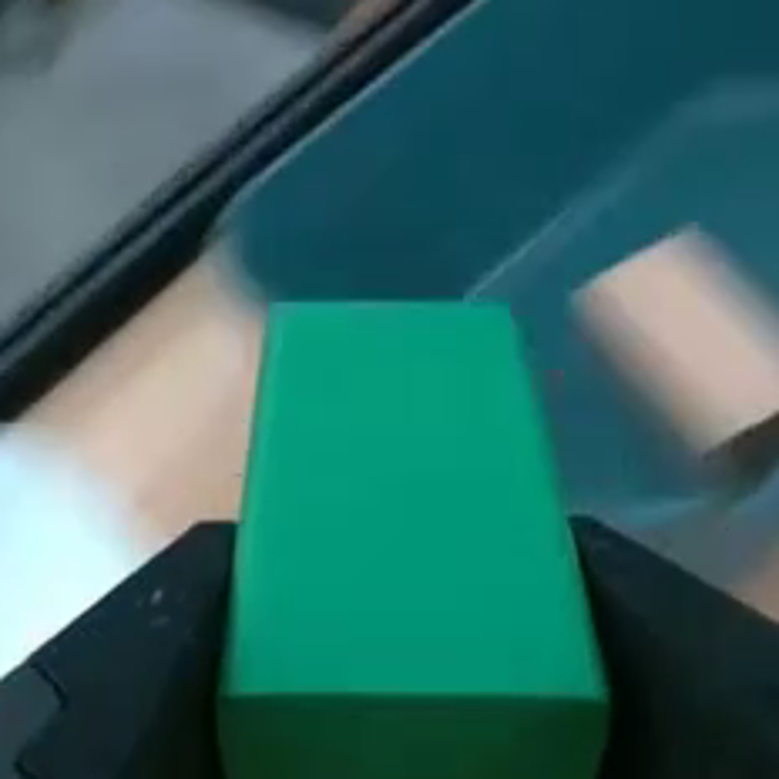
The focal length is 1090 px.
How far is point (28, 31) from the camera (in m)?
2.59
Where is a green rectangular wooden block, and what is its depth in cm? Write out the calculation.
Pixel: (411, 602)
Endpoints: (232, 594), (584, 601)
Apparent size = sqrt((584 - 232)^2 + (601 - 594)^2) = 352 px
Physical size: about 2.8 cm
Depth = focal length * physical size / apparent size = 1090 * 2.8 / 352 = 8.7 cm
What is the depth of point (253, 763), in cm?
8.3
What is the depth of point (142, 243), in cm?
38.7
